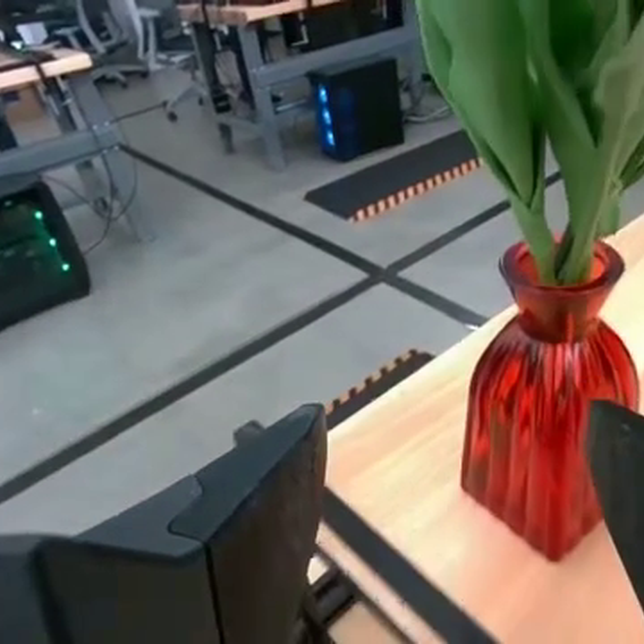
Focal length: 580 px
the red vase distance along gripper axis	8.0 centimetres
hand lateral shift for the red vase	right by 3.9 centimetres
